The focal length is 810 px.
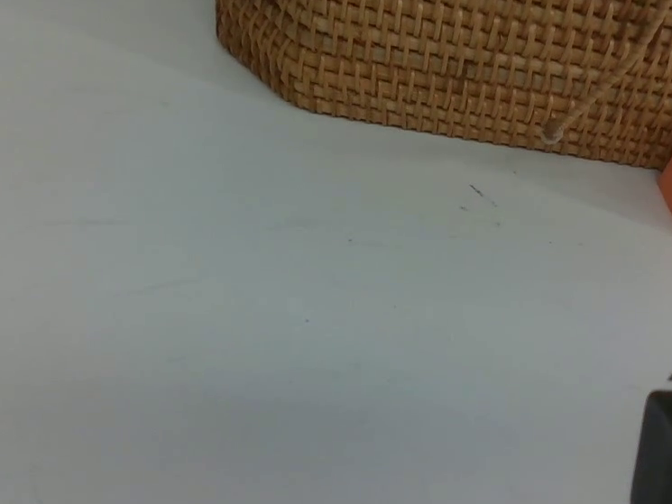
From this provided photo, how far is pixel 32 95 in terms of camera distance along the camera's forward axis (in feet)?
1.00

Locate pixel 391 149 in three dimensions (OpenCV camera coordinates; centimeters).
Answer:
(2.2, -4.1, 32.5)

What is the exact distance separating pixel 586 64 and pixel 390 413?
152 mm

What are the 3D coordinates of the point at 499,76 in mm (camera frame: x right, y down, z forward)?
(62, -67, 306)

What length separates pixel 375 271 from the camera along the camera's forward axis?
278 millimetres

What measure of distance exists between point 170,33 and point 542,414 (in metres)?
0.22

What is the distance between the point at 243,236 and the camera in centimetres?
27.7

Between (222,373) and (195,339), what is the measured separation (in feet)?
0.05

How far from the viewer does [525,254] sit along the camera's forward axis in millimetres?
299

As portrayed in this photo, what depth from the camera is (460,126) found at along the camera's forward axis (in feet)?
1.07

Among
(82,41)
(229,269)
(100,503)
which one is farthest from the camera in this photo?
(82,41)

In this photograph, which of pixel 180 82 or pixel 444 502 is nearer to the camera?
pixel 444 502

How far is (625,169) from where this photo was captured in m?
0.34

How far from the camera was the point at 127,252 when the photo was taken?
0.26 meters

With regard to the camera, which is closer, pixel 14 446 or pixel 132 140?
pixel 14 446

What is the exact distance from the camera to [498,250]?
29.9 centimetres

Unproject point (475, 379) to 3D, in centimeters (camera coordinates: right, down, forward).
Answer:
(4.4, 4.0, 25.4)

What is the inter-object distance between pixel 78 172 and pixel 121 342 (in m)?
0.07

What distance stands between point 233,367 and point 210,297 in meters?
0.03

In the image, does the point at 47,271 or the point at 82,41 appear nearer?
the point at 47,271

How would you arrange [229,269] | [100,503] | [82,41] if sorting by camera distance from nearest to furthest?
[100,503] → [229,269] → [82,41]

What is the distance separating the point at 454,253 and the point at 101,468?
0.462 ft

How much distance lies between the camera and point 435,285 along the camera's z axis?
279 millimetres
